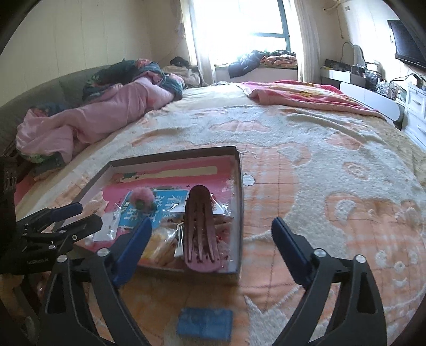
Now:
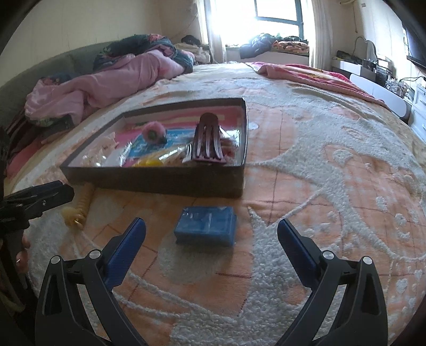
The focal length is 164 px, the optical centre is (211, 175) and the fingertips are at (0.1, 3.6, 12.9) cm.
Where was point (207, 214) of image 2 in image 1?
[204, 318]
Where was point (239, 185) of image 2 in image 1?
[236, 279]
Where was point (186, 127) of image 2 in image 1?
[176, 186]
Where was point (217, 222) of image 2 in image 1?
[214, 326]
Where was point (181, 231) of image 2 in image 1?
[182, 333]
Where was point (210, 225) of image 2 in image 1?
[208, 328]
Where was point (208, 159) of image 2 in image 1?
[201, 264]
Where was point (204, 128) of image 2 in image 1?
[195, 209]
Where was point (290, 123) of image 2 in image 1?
[289, 170]
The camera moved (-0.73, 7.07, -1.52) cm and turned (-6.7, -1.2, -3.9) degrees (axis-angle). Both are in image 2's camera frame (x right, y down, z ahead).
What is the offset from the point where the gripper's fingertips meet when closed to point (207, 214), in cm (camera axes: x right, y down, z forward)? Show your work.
In image 1: (204, 318)
Lens distortion: too large to triangulate
Estimated depth ≈ 12.0 cm
Right of the camera = (x − centre x) × depth / focal length = (207 − 211) × 12.0 / 164 = -0.3 cm
Down from the camera = (y − centre y) × depth / focal length = (214 − 175) × 12.0 / 164 = 2.9 cm
From the fingertips = (right, down, depth) − fingertips = (-0.3, 2.9, 12.0) − (0.1, 3.6, 12.9) = (-0.4, -0.7, -0.9) cm
Would the fingertips close on that exact spot? yes
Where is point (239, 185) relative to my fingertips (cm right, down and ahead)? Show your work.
In image 1: (236, 279)
Lens distortion: too large to triangulate
Estimated depth ≈ 14.7 cm
Right of the camera = (x − centre x) × depth / focal length = (239 − 211) × 14.7 / 164 = 2.5 cm
Down from the camera = (y − centre y) × depth / focal length = (185 − 175) × 14.7 / 164 = 0.9 cm
From the fingertips = (right, down, depth) − fingertips = (2.5, 0.9, 14.7) − (0.1, 3.6, 12.9) = (2.4, -2.7, 1.8) cm
Would the fingertips close on that exact spot? no
